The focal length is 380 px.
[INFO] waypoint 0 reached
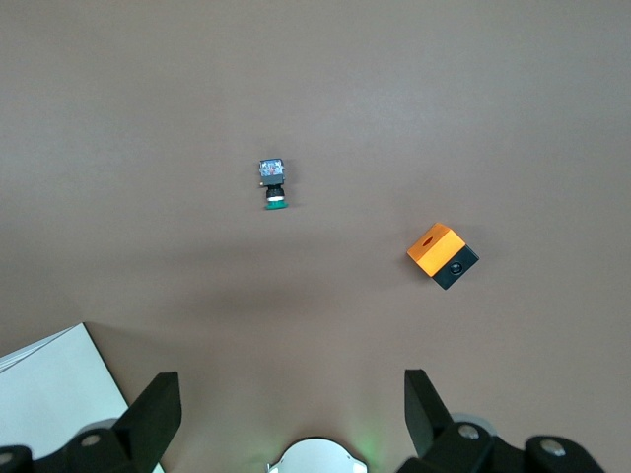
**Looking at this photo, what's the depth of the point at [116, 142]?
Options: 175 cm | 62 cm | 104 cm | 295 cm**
62 cm

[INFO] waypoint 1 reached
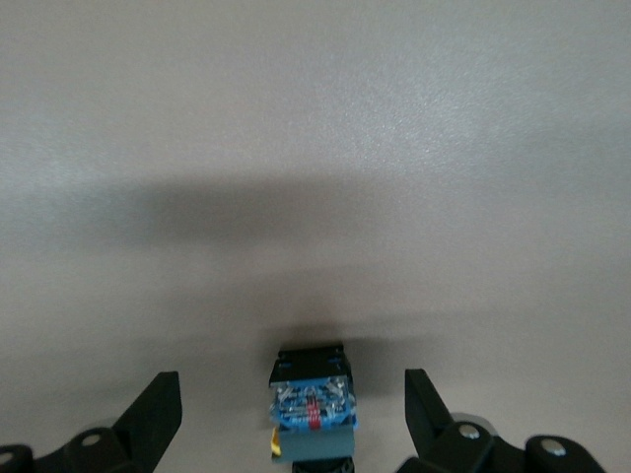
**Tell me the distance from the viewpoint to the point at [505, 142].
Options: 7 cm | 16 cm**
16 cm

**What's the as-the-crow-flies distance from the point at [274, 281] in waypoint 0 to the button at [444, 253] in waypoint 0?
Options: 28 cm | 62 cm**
28 cm

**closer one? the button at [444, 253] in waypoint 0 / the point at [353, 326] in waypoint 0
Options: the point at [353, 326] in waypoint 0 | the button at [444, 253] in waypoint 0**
the button at [444, 253] in waypoint 0

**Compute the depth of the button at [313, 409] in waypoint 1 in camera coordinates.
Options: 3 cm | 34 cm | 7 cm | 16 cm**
16 cm

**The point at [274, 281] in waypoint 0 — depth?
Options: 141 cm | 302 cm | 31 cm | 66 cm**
66 cm

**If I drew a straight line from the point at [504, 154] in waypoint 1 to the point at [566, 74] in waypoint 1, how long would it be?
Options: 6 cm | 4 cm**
4 cm

